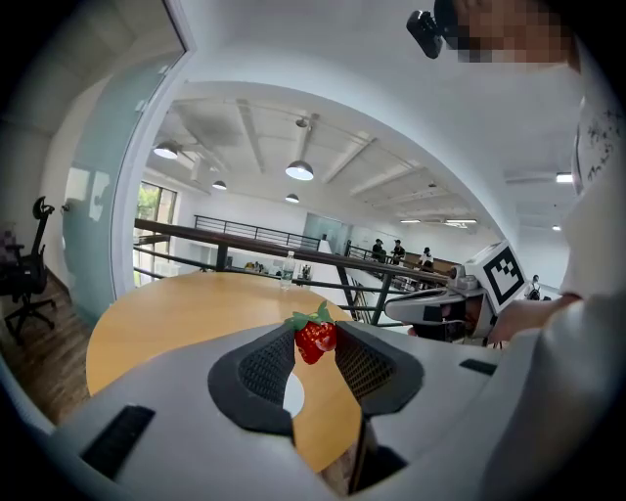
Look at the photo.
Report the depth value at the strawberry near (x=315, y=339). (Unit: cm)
Approximately 10.3cm.
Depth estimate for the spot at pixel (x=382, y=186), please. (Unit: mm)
Approximately 4880mm.
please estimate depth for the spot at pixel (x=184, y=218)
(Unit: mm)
Approximately 4585mm.
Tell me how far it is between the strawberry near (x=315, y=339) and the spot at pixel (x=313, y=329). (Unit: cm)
Approximately 0.8cm.
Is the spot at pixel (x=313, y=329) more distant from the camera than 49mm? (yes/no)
Yes.
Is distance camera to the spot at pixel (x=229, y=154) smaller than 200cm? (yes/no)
No.
